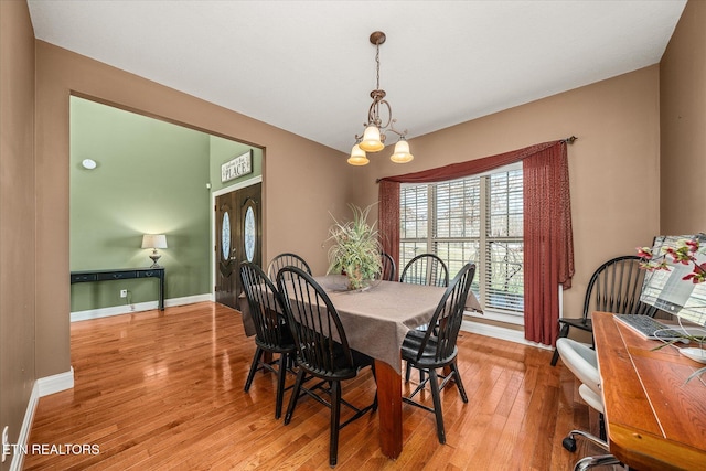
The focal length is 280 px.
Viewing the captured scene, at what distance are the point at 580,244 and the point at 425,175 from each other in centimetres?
188

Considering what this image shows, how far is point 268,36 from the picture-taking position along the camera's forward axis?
6.84 ft

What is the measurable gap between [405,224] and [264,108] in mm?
2429

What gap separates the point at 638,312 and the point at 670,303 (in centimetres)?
112

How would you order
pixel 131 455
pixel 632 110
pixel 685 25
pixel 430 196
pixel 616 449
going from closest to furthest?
pixel 616 449 < pixel 131 455 < pixel 685 25 < pixel 632 110 < pixel 430 196

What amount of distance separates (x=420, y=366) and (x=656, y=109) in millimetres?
3008

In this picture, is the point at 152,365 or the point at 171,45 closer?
the point at 171,45

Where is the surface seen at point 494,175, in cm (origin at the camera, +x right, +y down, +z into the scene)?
(171, -72, 335)

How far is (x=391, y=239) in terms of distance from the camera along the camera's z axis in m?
4.11

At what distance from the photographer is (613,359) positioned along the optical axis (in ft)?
3.49

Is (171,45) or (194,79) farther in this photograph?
(194,79)

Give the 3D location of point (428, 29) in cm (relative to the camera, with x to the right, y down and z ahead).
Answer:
(55, -150, 201)

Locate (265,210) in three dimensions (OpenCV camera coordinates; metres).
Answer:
(-1.13, -0.33, 3.56)

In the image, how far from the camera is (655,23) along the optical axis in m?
1.96

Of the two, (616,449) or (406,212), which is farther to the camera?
(406,212)

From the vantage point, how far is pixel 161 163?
4875 millimetres

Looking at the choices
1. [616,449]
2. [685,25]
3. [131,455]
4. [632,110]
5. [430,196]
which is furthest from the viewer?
[430,196]

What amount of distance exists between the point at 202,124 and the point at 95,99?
838 mm

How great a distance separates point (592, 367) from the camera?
129cm

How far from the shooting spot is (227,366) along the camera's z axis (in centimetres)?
258

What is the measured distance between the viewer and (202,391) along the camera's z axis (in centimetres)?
217

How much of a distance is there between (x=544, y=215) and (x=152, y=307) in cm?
587

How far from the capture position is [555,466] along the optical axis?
1.42m
